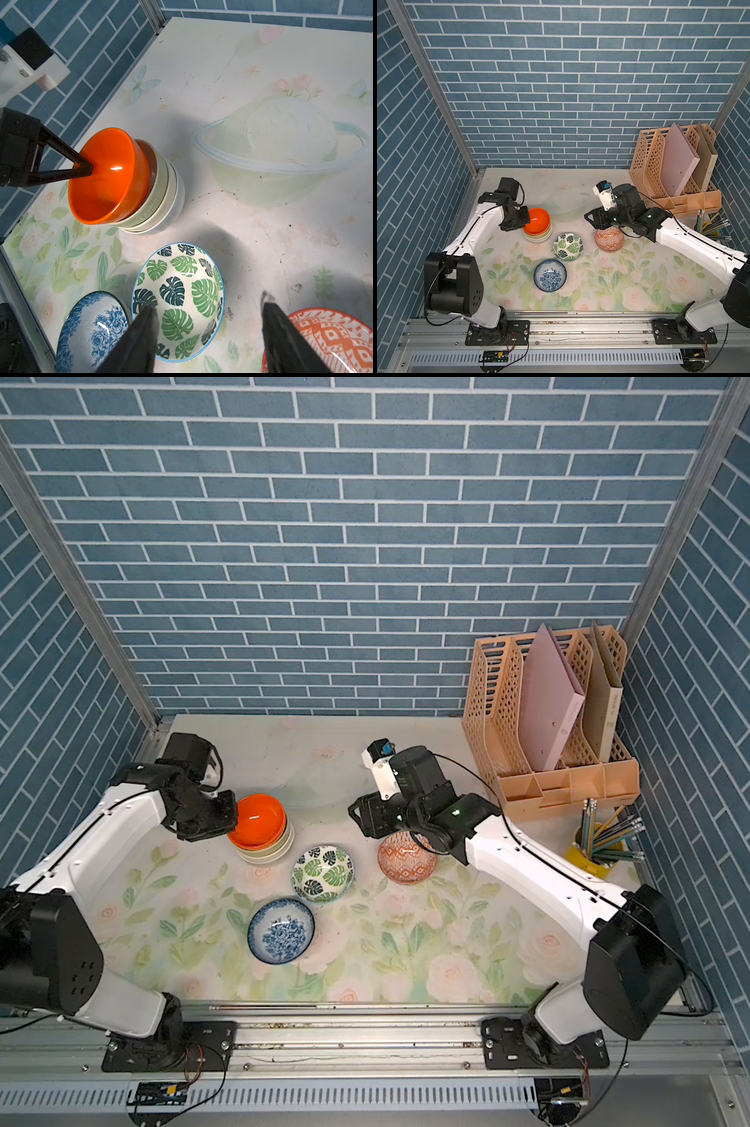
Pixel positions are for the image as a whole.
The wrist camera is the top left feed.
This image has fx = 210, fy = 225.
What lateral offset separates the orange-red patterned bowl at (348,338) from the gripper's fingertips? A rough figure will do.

Right: 15 centimetres

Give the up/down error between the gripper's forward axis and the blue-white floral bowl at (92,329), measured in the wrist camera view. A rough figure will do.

Down: 22 centimetres

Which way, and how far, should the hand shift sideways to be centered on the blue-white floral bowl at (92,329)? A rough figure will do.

Left: 17 centimetres

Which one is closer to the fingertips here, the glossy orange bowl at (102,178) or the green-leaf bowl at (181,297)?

The green-leaf bowl

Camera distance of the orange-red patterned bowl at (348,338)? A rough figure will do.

21 centimetres

